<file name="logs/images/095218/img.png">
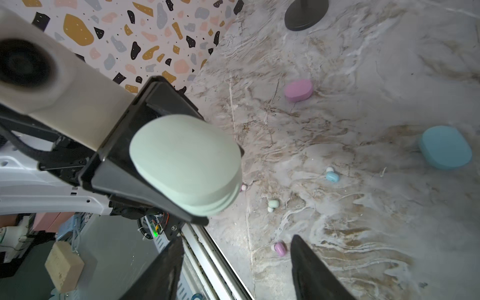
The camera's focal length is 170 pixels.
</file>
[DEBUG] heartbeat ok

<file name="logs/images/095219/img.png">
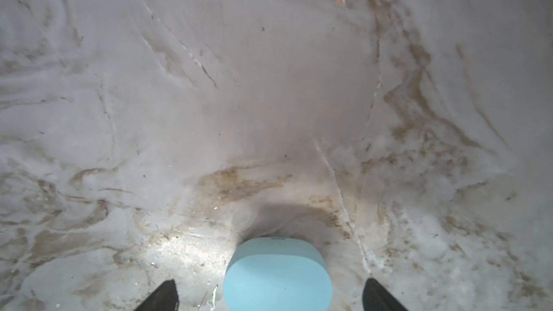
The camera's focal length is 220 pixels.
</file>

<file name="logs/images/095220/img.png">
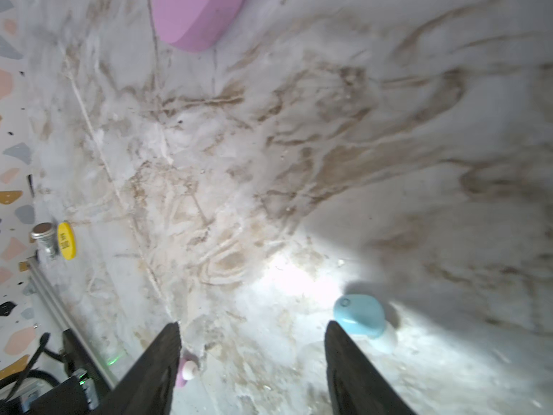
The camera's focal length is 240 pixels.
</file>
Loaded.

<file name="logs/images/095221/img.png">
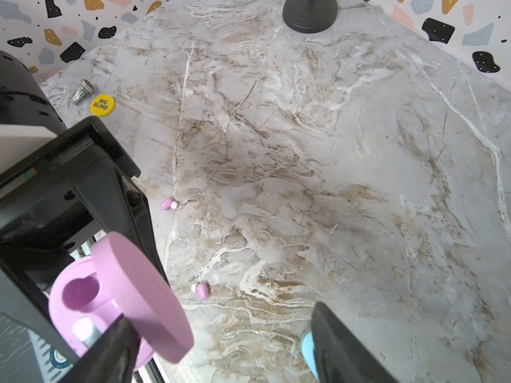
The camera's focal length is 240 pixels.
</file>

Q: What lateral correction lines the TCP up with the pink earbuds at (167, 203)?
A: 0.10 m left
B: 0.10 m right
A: A
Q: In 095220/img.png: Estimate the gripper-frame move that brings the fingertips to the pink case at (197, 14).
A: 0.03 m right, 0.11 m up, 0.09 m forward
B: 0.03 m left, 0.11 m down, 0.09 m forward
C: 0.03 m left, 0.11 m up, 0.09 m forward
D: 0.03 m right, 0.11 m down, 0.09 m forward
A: C
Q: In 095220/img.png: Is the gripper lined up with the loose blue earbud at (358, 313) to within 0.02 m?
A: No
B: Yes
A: A
